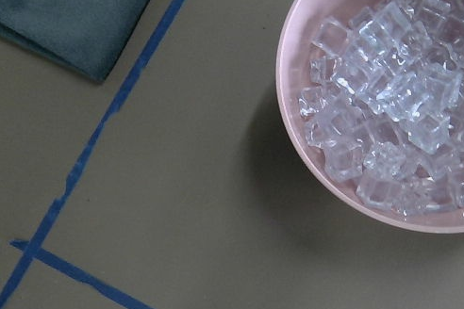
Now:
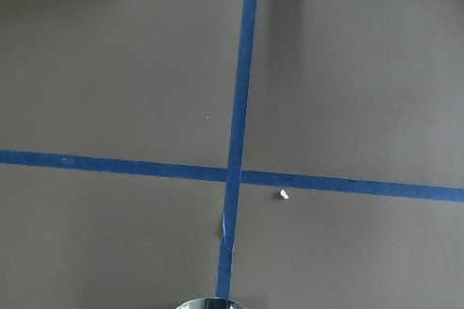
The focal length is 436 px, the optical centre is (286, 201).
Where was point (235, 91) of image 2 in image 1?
out of view
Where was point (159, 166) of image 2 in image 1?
out of view
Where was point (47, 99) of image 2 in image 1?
out of view
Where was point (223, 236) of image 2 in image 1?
out of view
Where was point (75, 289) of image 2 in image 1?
out of view
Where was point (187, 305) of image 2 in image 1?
out of view
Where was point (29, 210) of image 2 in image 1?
out of view
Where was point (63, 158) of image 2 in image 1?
out of view
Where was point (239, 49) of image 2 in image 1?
out of view
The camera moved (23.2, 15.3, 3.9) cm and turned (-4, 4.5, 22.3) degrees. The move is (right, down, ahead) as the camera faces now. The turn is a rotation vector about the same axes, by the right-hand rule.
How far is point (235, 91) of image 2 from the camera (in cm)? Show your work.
Match in image 1: out of view, so can't triangulate
Estimated depth ≈ 32.5 cm
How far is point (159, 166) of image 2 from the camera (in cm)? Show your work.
Match in image 1: out of view, so can't triangulate
Estimated depth ≈ 32.1 cm
